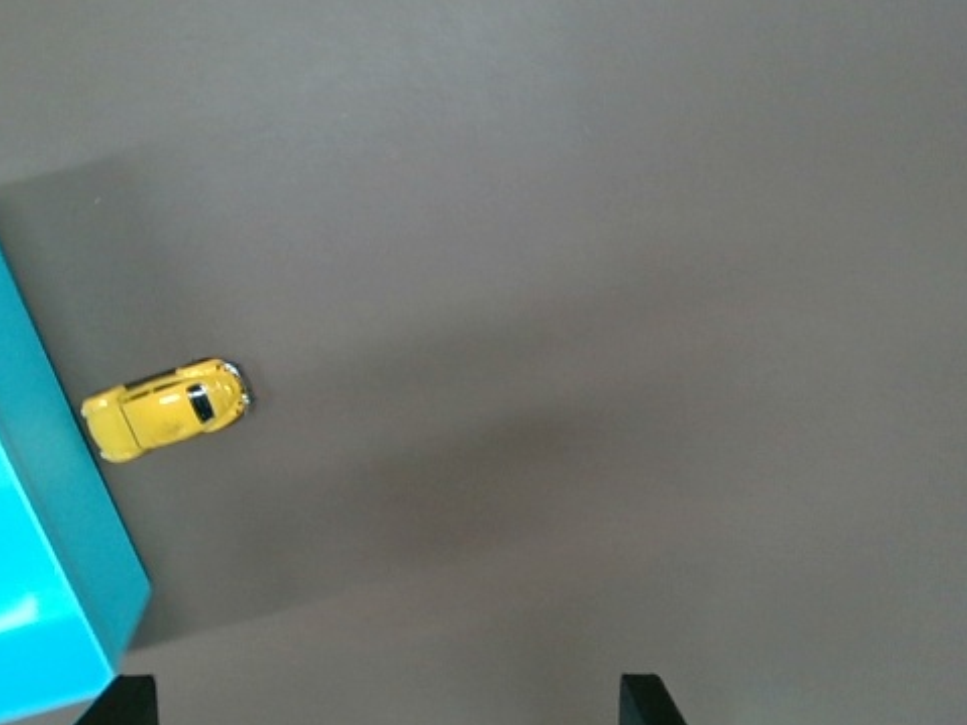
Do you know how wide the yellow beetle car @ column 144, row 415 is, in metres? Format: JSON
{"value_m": 0.043}
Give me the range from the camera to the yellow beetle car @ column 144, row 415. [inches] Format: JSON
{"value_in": 19.6}
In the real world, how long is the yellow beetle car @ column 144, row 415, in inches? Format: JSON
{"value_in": 4.2}
